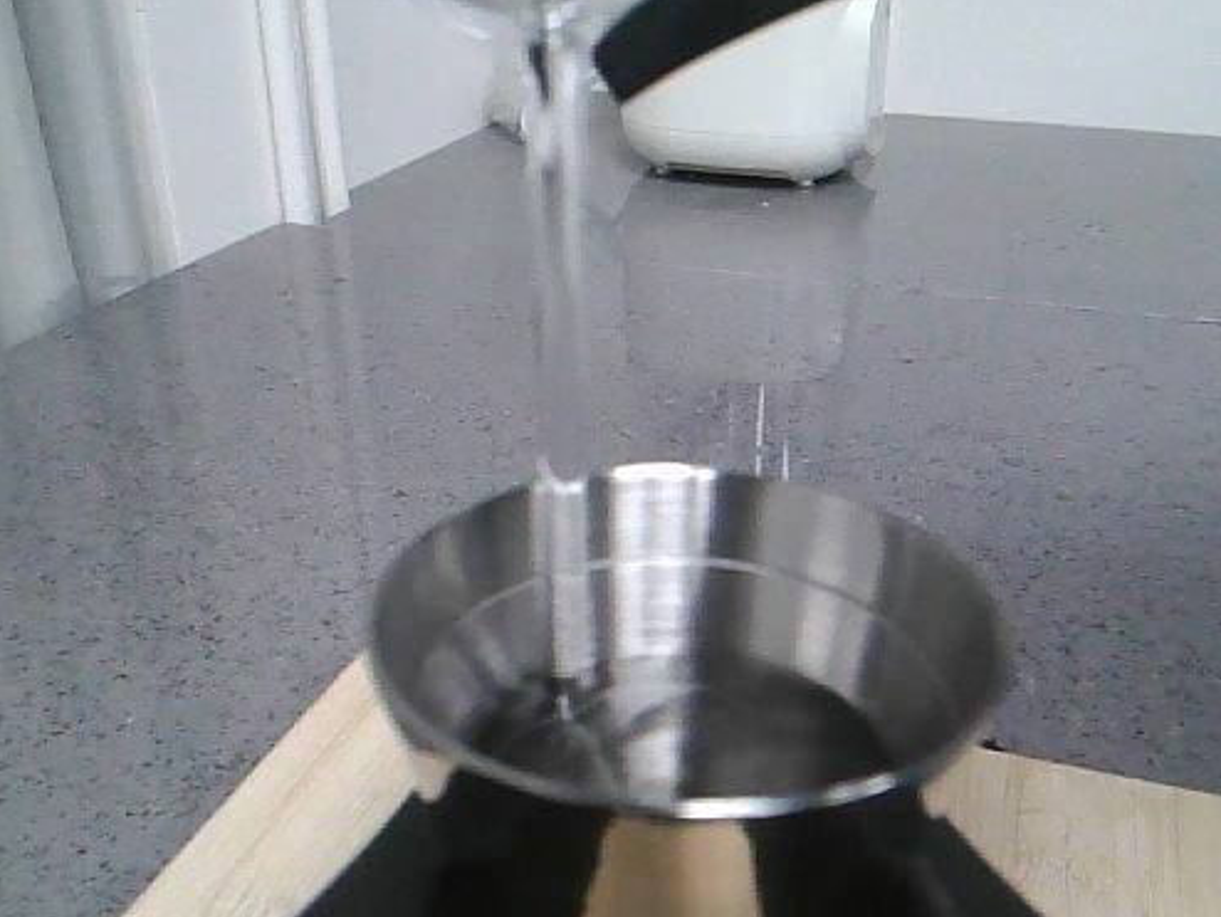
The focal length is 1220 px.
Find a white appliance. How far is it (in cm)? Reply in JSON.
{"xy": [782, 102], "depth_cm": 95.8}
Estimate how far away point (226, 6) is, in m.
0.76
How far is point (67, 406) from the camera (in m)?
0.57
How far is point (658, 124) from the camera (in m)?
0.99
